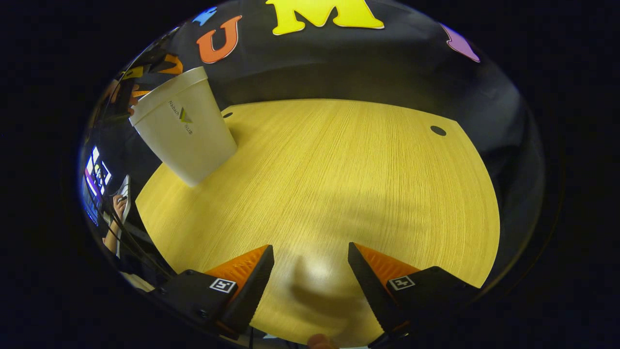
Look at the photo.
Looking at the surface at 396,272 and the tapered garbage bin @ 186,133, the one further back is the tapered garbage bin @ 186,133.
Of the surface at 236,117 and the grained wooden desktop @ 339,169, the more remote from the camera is the surface at 236,117.
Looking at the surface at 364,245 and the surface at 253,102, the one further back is the surface at 253,102.
